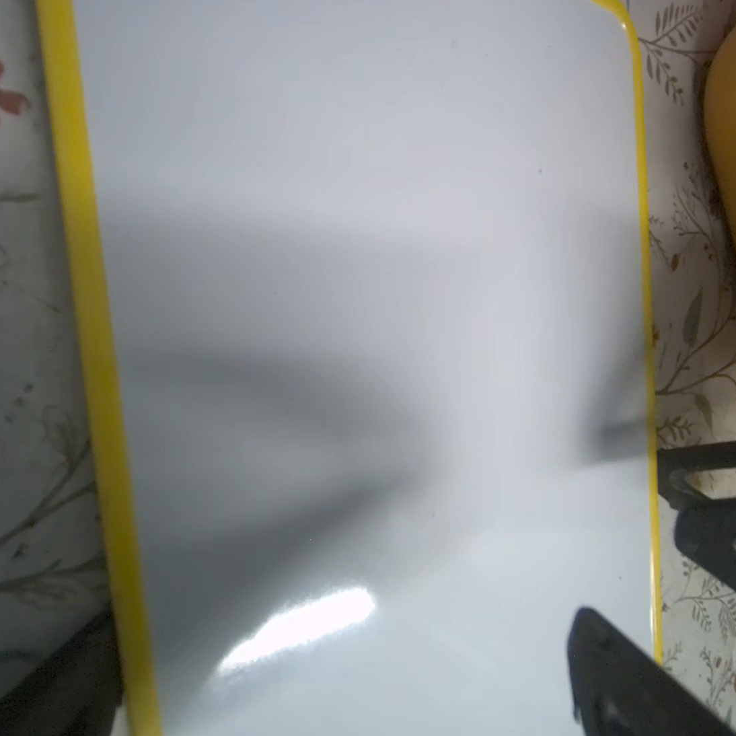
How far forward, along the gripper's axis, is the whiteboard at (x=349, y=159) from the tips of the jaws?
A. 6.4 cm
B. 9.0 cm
A.
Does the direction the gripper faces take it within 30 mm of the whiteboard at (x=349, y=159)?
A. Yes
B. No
B.
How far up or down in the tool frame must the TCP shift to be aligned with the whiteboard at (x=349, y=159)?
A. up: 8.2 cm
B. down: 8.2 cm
A.
